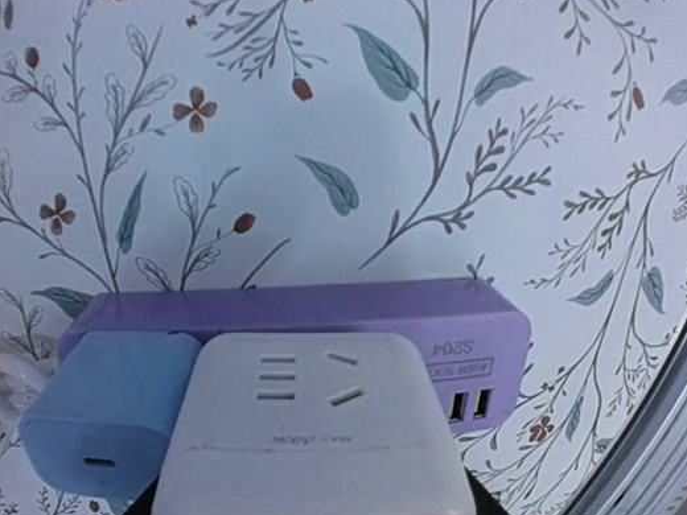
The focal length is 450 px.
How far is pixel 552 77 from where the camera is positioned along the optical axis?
156mm

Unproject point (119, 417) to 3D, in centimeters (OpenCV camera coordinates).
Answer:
(-4.9, 3.5, 8.6)

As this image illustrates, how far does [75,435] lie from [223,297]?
0.07 meters

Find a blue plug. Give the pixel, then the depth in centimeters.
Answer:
(102, 417), 8.6 centimeters

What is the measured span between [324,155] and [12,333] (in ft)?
0.47

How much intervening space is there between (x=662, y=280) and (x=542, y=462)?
4.61 inches

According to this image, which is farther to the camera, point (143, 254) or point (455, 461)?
point (143, 254)

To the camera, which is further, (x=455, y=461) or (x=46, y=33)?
(x=46, y=33)

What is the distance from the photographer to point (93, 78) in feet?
0.42

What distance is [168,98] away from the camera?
13.5 cm

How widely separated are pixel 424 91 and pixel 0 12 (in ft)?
0.52

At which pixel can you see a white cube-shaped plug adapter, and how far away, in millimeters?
(313, 453), 71 millimeters

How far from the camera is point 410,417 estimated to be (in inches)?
3.20

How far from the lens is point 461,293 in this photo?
15.4 cm

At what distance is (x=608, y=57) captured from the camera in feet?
0.52

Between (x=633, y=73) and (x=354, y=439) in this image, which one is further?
(x=633, y=73)

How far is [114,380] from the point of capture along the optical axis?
98mm

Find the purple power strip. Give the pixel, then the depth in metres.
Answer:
(289, 313), 0.137 metres

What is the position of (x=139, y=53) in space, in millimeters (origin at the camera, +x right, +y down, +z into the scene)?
(-67, -68, 128)

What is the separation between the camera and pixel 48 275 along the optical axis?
0.469 ft
